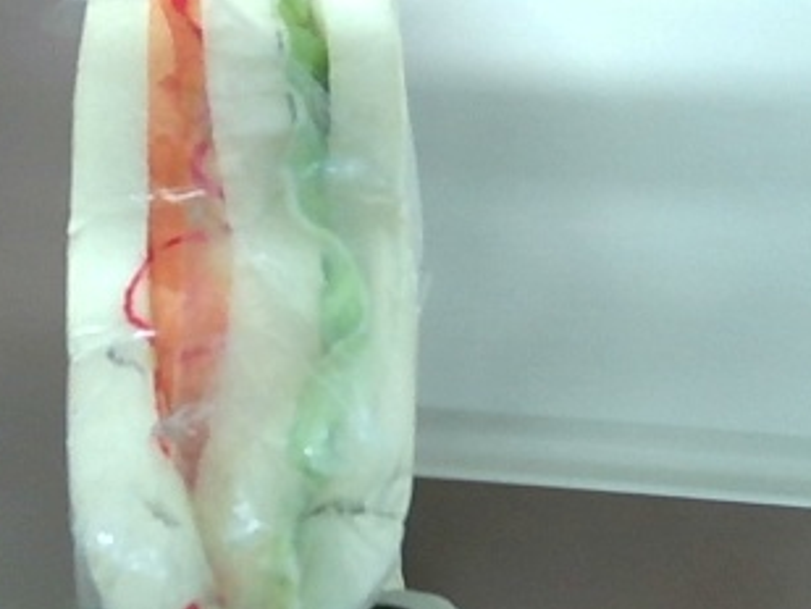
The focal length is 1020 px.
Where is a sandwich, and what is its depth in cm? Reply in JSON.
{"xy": [245, 342], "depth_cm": 11.1}
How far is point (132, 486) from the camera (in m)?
0.10
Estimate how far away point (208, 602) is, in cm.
10.3
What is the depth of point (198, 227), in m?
0.12
